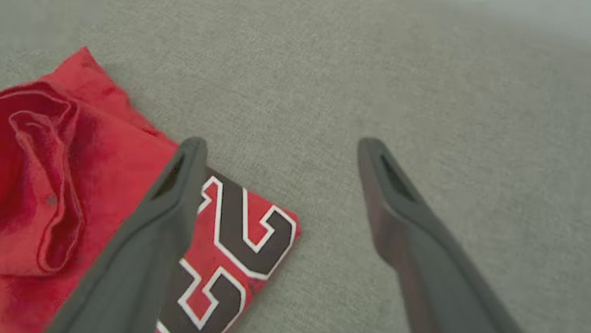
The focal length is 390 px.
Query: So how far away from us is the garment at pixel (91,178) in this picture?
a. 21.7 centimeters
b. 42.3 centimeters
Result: a
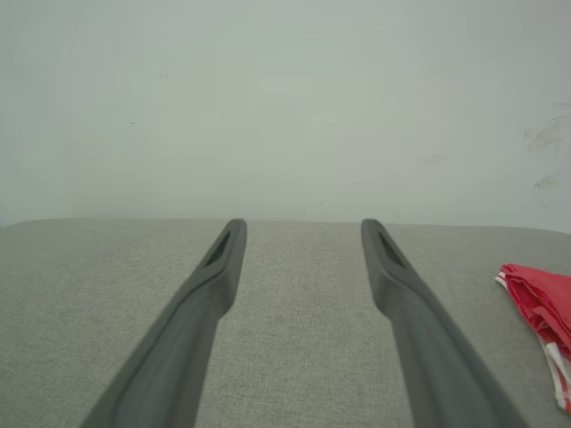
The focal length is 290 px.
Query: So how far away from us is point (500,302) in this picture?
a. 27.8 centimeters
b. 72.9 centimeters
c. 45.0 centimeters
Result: a
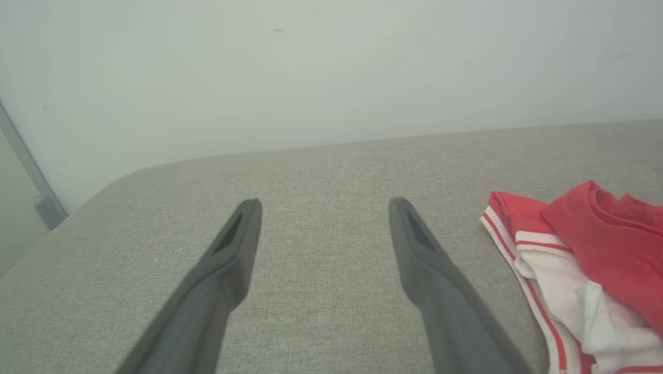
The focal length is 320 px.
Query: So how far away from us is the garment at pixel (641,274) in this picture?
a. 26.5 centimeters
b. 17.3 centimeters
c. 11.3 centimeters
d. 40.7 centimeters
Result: b
